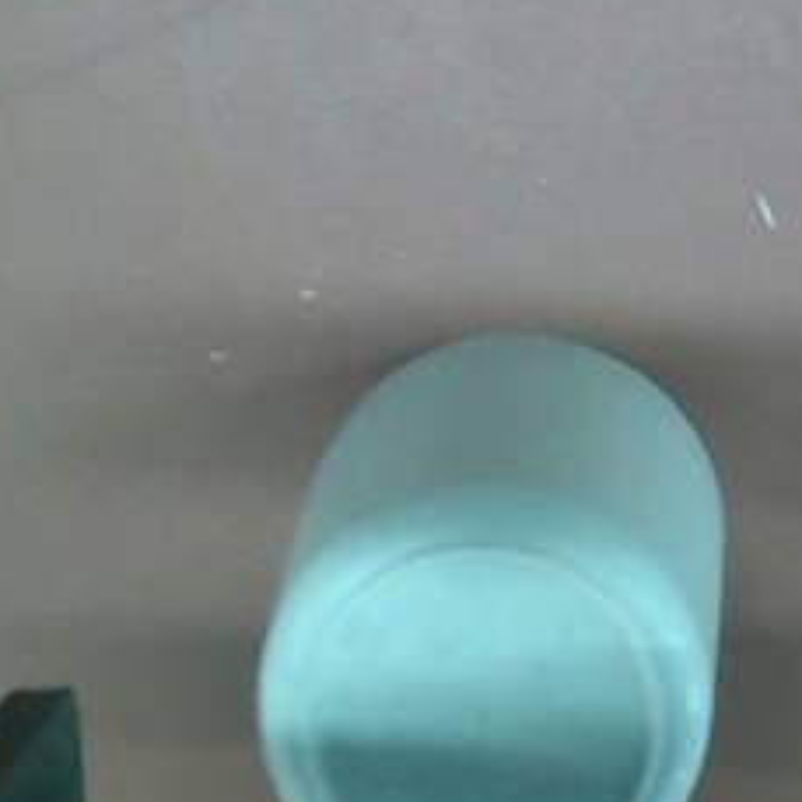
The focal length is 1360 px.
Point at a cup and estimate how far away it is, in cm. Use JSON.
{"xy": [485, 688], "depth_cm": 16.2}
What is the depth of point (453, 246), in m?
0.245
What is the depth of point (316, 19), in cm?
24.3
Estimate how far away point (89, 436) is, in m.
0.247
